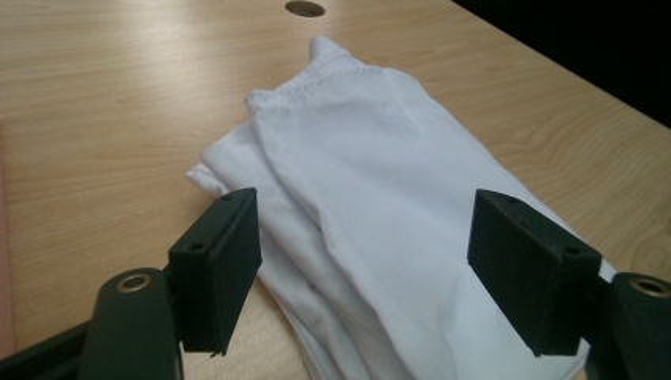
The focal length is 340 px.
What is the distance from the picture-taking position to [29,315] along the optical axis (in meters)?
0.151

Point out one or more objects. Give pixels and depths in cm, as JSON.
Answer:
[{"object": "cloth", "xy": [372, 197], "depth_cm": 19.3}]

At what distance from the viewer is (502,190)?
0.677 feet

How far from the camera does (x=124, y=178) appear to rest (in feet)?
0.684

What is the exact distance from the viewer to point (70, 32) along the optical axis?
30.5 cm

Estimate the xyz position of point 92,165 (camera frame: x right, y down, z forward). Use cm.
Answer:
(-15.0, -1.5, 21.1)

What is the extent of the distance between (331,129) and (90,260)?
0.147 m

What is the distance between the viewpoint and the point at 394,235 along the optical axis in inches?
6.89

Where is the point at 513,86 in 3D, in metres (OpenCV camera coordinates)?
(0.192, -0.112, 0.368)

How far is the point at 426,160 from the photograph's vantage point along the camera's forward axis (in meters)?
0.214

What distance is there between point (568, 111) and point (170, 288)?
1.331 feet

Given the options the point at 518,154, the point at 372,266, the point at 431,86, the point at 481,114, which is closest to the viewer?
the point at 372,266

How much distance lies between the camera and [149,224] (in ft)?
0.624

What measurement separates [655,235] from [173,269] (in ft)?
1.058

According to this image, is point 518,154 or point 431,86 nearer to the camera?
point 518,154

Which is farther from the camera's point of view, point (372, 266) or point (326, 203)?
point (326, 203)

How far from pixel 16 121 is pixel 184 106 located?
4.07 inches

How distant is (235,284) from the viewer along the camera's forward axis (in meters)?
0.081
